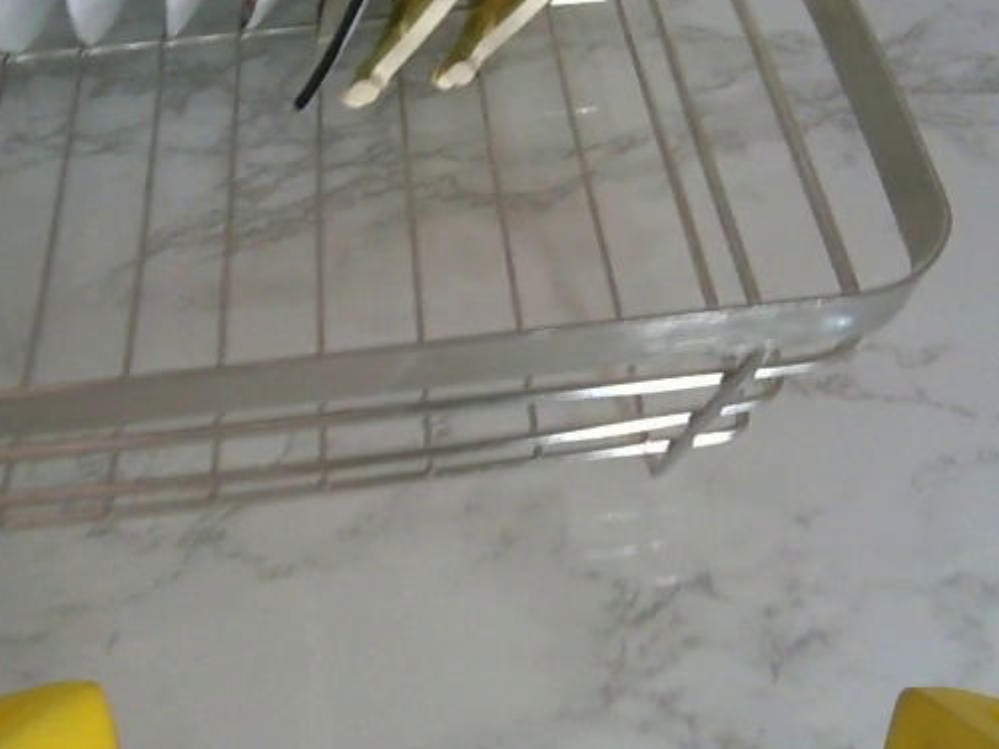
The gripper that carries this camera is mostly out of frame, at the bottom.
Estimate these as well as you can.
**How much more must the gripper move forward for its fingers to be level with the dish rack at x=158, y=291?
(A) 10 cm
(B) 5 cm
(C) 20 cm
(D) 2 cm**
(C) 20 cm

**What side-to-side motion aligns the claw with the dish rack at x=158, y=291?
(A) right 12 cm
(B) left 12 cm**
(B) left 12 cm

